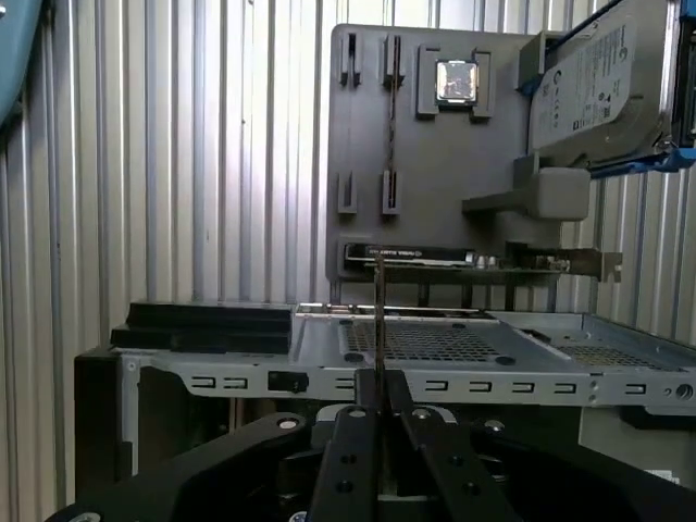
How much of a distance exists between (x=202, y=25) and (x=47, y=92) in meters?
0.140

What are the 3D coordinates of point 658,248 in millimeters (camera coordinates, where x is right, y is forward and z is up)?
(285, 391, 16)

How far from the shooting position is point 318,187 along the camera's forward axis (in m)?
0.370

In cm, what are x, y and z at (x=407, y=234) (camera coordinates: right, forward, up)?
(5.0, 36.7, 2.7)

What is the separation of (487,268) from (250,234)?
197 millimetres

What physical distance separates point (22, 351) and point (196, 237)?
0.588 feet

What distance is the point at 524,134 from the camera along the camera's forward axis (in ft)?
1.201

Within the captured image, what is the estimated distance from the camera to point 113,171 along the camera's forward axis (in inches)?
14.14

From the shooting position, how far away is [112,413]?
0.206 m

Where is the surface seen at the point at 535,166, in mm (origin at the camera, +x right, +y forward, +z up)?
(145, 333, 77)

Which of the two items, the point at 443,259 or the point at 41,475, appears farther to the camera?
the point at 41,475

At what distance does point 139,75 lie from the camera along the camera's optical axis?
355mm

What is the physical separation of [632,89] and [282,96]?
0.830 feet

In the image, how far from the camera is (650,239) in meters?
0.390

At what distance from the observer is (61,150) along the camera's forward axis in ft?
1.167

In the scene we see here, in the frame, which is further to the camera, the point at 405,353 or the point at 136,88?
the point at 136,88

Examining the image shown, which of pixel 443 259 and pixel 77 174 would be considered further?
pixel 77 174

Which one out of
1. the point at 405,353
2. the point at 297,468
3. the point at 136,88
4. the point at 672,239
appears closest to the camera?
the point at 297,468

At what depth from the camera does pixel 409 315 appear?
13.26 inches

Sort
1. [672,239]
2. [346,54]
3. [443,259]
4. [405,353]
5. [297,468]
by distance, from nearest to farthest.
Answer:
[297,468] < [405,353] < [443,259] < [346,54] < [672,239]

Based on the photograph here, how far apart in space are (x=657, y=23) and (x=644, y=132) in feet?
0.187

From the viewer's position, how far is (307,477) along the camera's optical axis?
10.8cm

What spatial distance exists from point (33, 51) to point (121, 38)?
0.071 meters
